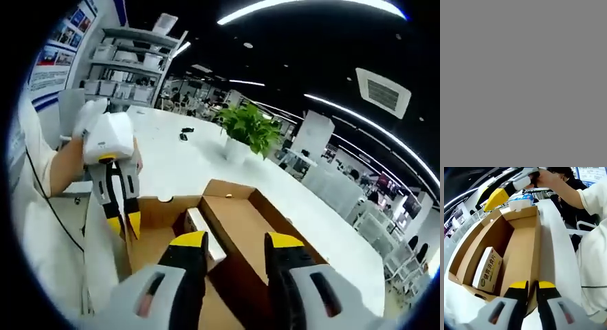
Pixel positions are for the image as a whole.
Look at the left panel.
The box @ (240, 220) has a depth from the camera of 27.8 cm.
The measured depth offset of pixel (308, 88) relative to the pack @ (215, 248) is 279.5 cm.
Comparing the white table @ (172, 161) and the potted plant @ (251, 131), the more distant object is the potted plant.
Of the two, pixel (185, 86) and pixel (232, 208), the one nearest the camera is pixel (232, 208).
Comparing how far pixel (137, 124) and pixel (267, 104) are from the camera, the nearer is pixel (137, 124).
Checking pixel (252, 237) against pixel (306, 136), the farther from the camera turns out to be pixel (306, 136).
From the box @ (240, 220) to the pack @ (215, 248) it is 8.8 cm.
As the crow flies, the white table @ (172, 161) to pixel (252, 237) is 43.2 cm.
